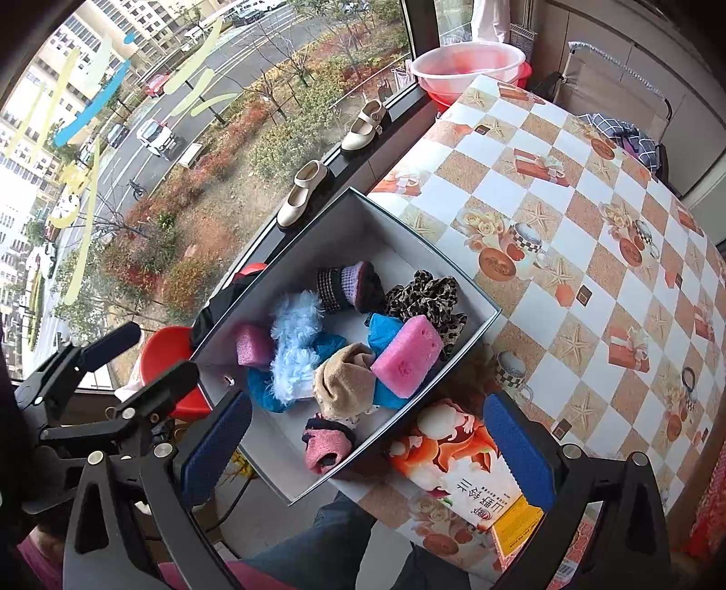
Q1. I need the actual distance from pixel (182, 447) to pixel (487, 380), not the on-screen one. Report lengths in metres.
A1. Approx. 0.315 meters.

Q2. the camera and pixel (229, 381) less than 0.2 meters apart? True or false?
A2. False.

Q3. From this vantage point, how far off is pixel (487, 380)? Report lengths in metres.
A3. Approx. 0.305 meters.

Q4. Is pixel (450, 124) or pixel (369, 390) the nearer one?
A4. Pixel (369, 390).

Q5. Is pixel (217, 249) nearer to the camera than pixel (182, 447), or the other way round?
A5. Pixel (182, 447).

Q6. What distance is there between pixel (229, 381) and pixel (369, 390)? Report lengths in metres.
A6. Approx. 0.198 meters.

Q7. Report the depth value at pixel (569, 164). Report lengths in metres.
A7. Approx. 0.324 meters.

